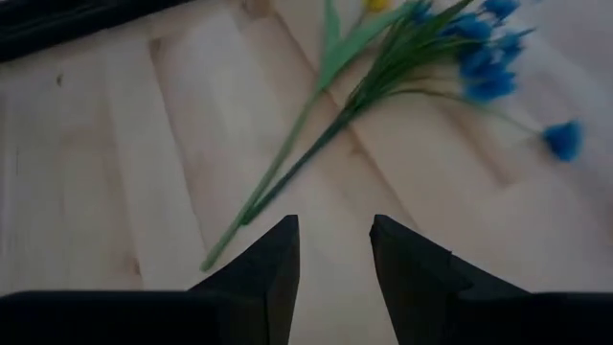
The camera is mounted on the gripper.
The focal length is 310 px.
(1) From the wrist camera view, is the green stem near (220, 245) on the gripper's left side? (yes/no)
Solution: yes
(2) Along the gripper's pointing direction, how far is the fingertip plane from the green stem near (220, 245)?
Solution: 0.088m
